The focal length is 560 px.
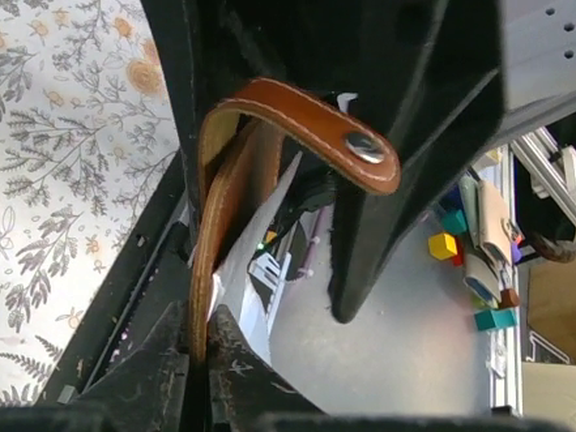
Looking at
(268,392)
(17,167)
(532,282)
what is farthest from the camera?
(532,282)

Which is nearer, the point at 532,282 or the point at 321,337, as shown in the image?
the point at 321,337

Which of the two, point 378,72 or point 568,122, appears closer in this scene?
point 378,72

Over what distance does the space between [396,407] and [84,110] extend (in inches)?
17.43

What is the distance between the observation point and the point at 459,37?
0.497 feet

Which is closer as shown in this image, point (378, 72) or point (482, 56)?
point (378, 72)

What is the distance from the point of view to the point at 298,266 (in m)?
0.587

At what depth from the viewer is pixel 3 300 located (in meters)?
0.351

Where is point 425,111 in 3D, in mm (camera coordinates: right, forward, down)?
(35, 155, -27)

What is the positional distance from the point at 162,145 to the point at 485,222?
1.630 feet

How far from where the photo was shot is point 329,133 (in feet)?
0.394

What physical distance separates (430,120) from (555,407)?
5.099ft

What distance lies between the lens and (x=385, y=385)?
2.037 ft

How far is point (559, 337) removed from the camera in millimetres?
3255

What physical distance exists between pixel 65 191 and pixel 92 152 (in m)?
0.048

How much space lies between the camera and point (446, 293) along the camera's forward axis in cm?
79.9

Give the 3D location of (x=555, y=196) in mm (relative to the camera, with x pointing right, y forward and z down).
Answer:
(592, 1357, -42)

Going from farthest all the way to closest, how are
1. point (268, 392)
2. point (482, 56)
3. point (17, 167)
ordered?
point (17, 167), point (482, 56), point (268, 392)

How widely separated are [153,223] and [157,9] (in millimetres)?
338

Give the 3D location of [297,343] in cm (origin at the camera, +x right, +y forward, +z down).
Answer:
(0.7, 54.3, 12.4)

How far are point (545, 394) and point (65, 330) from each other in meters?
1.440

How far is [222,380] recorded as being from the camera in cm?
8.9

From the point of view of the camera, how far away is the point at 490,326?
83.5cm
